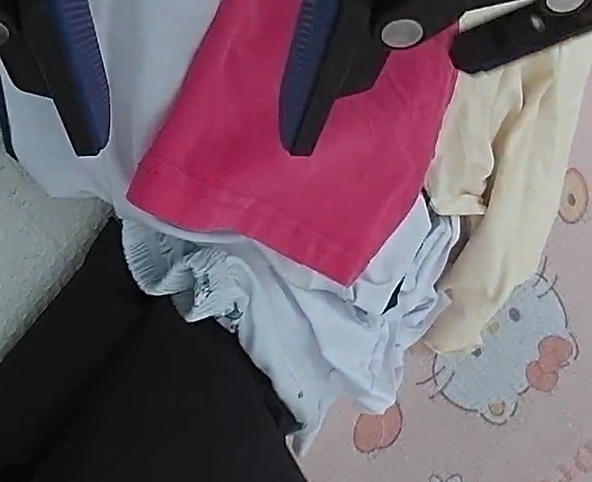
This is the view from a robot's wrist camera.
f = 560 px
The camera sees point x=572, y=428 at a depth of 548 mm.
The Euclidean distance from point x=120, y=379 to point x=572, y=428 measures 518 mm.
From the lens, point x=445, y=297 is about 506 mm away.
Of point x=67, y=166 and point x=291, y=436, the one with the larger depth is point x=291, y=436.
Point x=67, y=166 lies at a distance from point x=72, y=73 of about 126 mm.
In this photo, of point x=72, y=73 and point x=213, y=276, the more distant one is point x=213, y=276.
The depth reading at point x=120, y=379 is 237 mm.
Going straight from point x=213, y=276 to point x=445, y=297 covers 311 mm.
